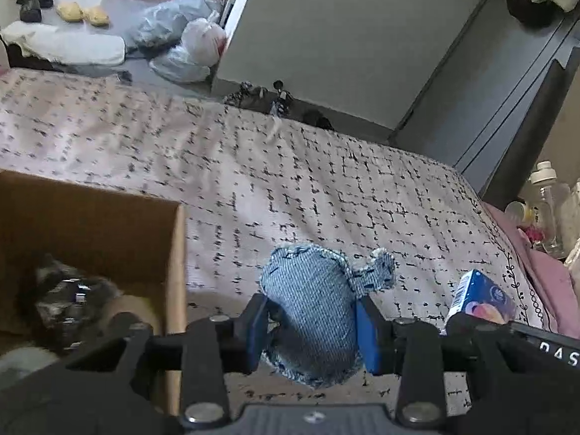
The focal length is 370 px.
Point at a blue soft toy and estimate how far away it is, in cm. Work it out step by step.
Position in the image: (313, 284)
Edges: (318, 387), (328, 249)
Span in the image = √((328 − 318)² + (387 − 249)²) = 138 px
True span ≈ 5.6 cm
Distance = focal length × true span / span in the image = 370 × 5.6 / 138 = 15.0 cm
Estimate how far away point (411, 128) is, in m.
1.72
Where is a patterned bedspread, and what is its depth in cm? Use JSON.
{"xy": [258, 182], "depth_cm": 46.0}
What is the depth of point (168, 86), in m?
1.33
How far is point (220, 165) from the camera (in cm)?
46.1
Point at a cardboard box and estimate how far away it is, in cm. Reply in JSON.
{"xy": [128, 239], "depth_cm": 25.3}
